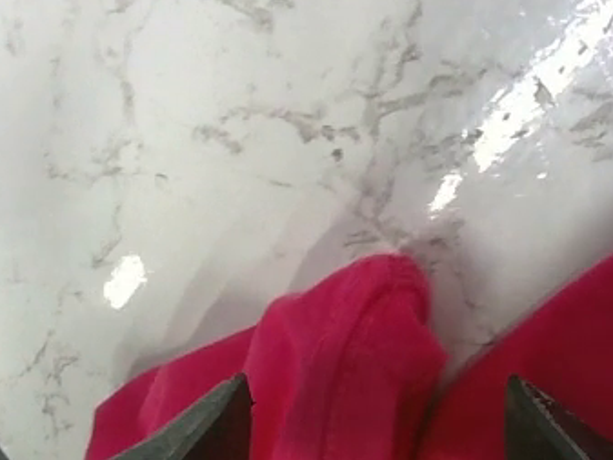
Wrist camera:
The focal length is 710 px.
Which is further off, the point at (193, 355) or the point at (86, 310)? Reply in plain English. The point at (86, 310) lies farther out.
nearer the camera? the point at (441, 184) or the point at (160, 350)
Reply in plain English. The point at (441, 184).
What's the depth of the point at (117, 315) in this frame? I need it in centimeters. Round it. Reply in plain English. Maybe 24 cm.
For this image, determine the depth of the point at (450, 11). I need it in centimeters. Round it. Reply in plain English. Looks like 14 cm.
